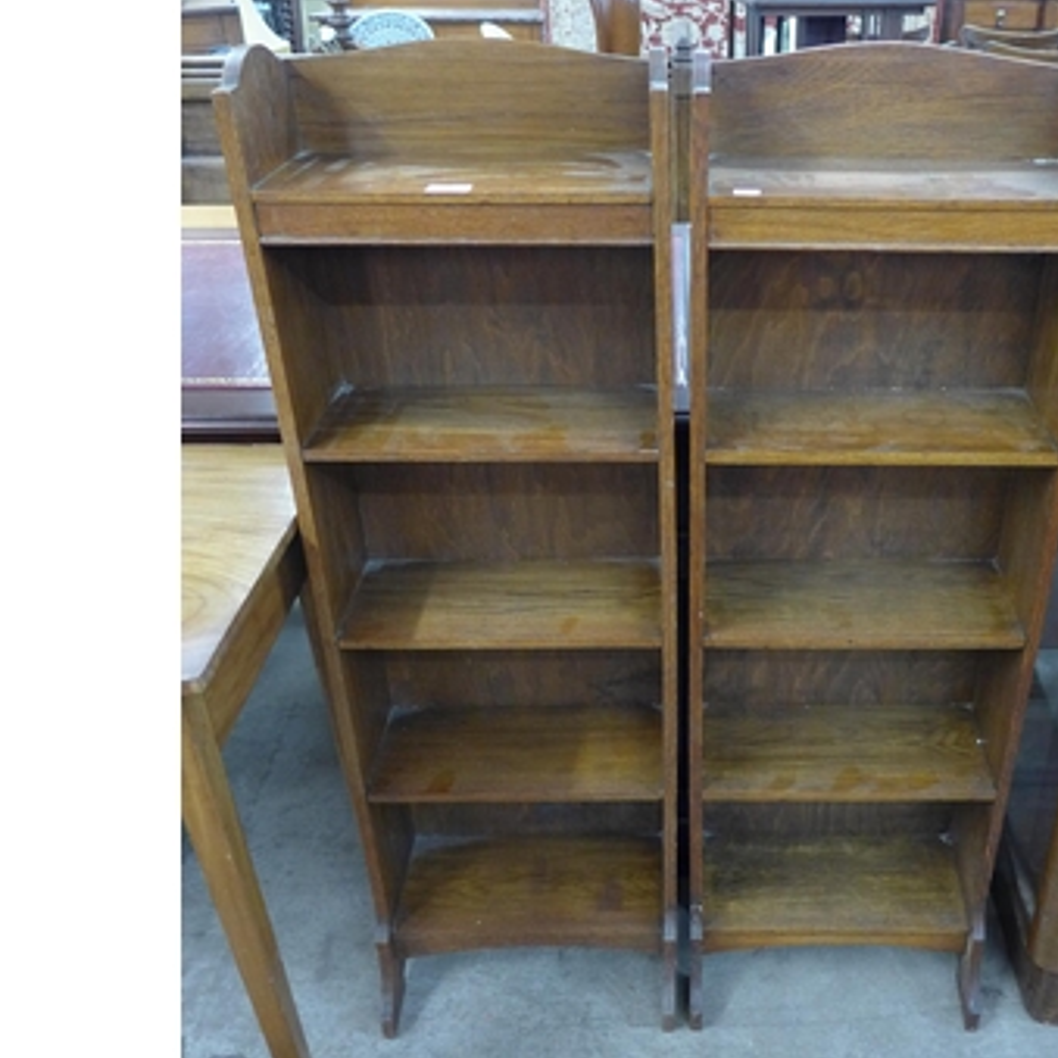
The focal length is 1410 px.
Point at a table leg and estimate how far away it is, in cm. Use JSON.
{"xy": [248, 925], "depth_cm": 150.7}
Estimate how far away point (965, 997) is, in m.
1.906
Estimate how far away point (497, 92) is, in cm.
147.3
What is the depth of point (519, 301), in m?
1.609
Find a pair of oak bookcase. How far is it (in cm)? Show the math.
Position in the image: (666, 510)
Endpoints: (666, 60), (694, 1025)
Span in pixels = √((694 - 666)² + (1025 - 60)²) = 965 px
True span ≈ 112.1 cm
Distance from the camera = focal length · true span / span in pixels = 1410 · 112.1 / 965 = 163.8 cm
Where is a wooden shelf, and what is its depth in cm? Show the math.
Position in the image: (479, 469)
Endpoints: (432, 48), (535, 937)
Span in pixels = √((535 - 432)² + (937 - 48)²) = 895 px
True span ≈ 103.9 cm
Distance from the camera = focal length · true span / span in pixels = 1410 · 103.9 / 895 = 163.7 cm
